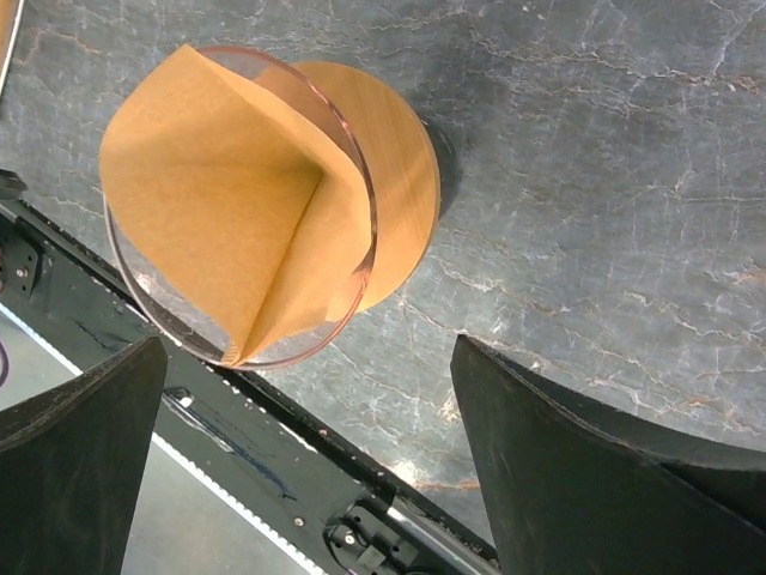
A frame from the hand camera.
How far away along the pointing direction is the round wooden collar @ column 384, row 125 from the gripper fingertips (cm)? 11.4 centimetres
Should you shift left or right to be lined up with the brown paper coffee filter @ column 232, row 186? left
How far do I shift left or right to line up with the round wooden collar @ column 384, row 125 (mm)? 34 millimetres right
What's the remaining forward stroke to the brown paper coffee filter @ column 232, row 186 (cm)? 9.5 centimetres
